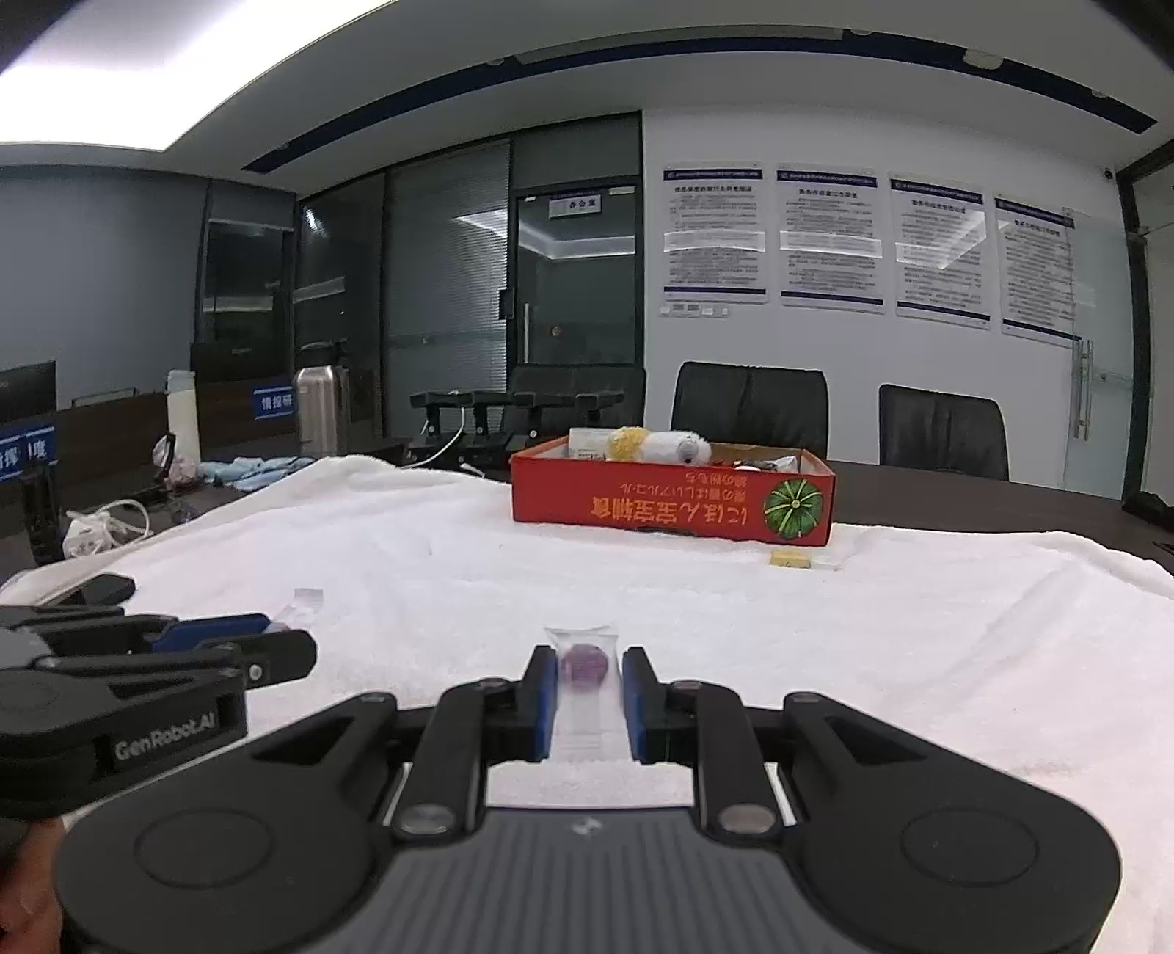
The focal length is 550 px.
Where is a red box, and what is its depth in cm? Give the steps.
Location: (698, 501)
Opposite edges: (511, 473), (833, 500)
Size in the image = sqrt((833 - 511)^2 + (500 - 473)^2) = 323 px
True size ≈ 31.8 cm
Depth = focal length * true size / size in the image = 550 * 31.8 / 323 = 54.1 cm
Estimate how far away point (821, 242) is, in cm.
252.0
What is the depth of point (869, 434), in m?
2.714
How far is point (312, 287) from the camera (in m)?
3.821
